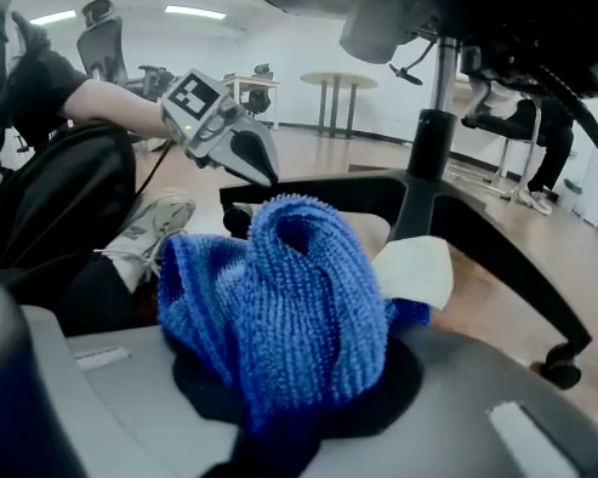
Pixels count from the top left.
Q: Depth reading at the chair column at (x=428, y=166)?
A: 0.6ft
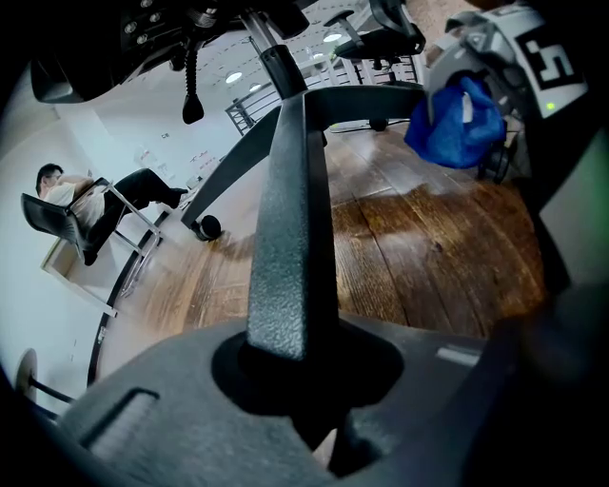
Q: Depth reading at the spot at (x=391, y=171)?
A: 0.7ft
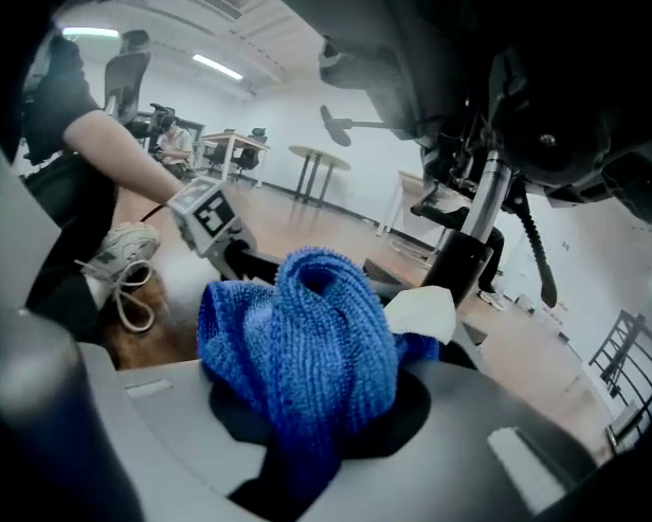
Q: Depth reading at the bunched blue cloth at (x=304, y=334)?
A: 0.2ft
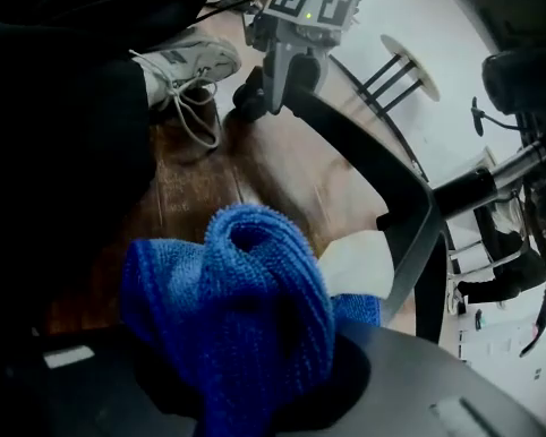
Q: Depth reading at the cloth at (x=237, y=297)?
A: 0.2ft
